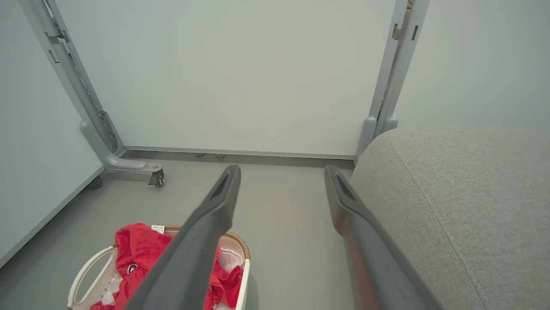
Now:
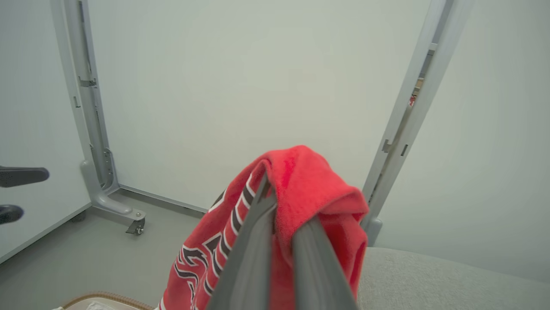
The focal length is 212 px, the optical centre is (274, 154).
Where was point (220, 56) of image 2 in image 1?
out of view
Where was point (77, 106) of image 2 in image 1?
[55, 61]
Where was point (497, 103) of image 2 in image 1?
out of view
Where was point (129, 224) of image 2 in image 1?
[149, 178]
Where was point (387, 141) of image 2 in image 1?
[397, 25]
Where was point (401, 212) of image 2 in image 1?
[416, 104]
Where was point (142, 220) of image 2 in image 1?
[161, 171]
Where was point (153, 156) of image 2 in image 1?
[151, 105]
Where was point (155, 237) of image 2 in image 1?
[178, 184]
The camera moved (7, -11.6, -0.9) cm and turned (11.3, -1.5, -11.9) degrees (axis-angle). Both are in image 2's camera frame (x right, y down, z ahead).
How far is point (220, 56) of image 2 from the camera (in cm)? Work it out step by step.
Same point in image 1: out of view, so can't triangulate
Depth ≈ 60.4 cm
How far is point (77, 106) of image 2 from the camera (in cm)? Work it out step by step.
Same point in image 1: (55, 61)
Lens distortion: too large to triangulate
Depth ≈ 65.0 cm
